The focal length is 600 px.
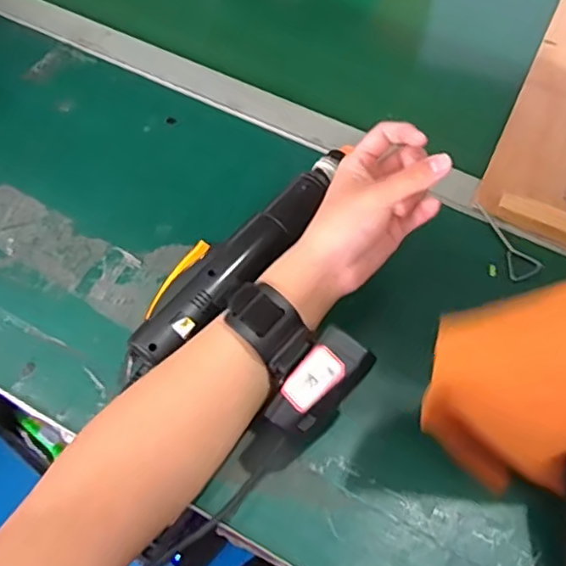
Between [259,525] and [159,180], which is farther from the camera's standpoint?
[159,180]

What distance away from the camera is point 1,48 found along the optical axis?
0.591m

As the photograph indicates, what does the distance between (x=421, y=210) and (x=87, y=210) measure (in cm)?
28.0

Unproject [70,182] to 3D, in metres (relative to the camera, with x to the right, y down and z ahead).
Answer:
(-0.183, -0.088, 0.520)

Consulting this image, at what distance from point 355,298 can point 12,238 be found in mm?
279

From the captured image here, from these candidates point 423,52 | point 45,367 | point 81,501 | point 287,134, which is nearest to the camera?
point 81,501

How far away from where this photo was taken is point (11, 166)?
0.523 m

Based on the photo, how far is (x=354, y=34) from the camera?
46.44 inches

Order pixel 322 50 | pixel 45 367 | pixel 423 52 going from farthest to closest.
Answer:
1. pixel 322 50
2. pixel 423 52
3. pixel 45 367

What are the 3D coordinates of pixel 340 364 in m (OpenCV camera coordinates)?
(0.035, 0.048, 0.363)

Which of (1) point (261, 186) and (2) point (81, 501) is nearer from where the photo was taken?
(2) point (81, 501)

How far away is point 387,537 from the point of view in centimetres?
38.5

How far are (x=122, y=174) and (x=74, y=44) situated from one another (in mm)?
193

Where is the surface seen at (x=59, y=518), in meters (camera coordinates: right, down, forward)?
(-0.113, 0.118, 0.322)

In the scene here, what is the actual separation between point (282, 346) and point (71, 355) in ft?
0.537

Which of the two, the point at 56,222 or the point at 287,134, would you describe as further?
the point at 287,134

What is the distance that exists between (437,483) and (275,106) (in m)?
0.360

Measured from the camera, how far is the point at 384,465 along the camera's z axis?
0.404 metres

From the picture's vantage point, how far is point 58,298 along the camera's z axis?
465 mm

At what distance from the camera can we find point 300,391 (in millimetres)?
363

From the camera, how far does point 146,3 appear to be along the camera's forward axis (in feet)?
3.825

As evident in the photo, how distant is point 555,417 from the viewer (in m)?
0.325

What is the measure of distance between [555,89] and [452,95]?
0.859 feet
